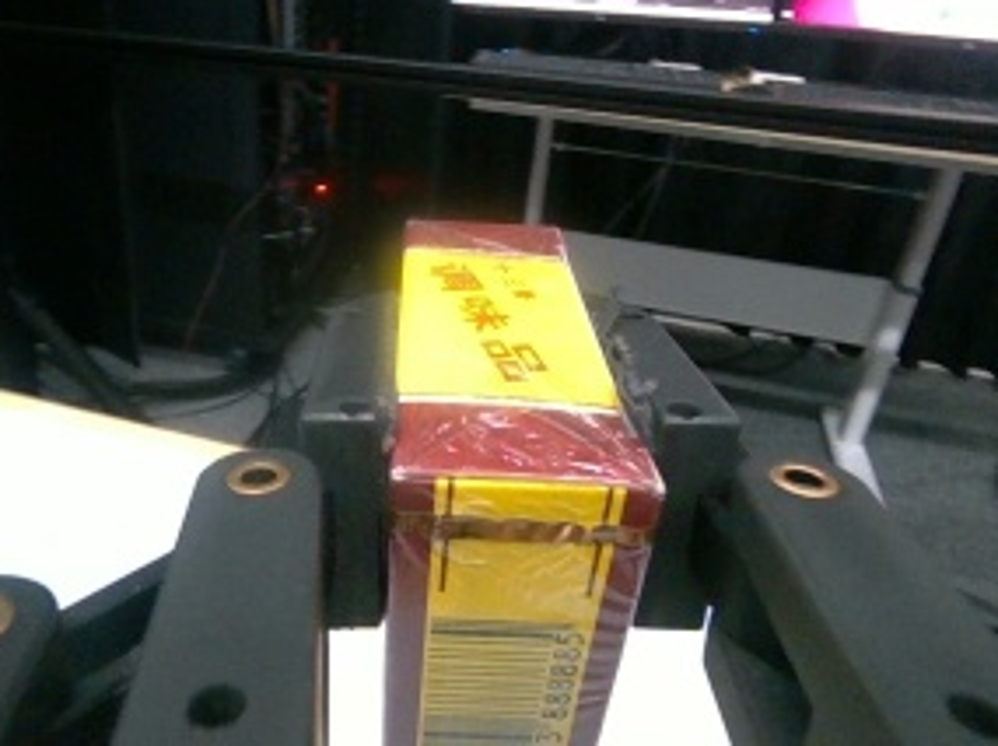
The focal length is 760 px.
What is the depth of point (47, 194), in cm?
147.4
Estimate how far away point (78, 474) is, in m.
0.480
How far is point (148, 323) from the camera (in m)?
1.756
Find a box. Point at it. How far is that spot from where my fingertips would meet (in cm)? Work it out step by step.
Where the fingertips would meet: pixel (468, 369), depth ≈ 11.2 cm
Box: pixel (527, 485), depth ≈ 6.8 cm
Forward = object depth - fingertip depth = 6.8 - 11.2 = -4.4 cm
Right of the fingertips ≈ 0.2 cm
Down from the fingertips ≈ 0.8 cm
Straight-line distance = √(forward² + right² + down²) = √((-4.4)² + 0.2² + 0.8²) = 4.5 cm
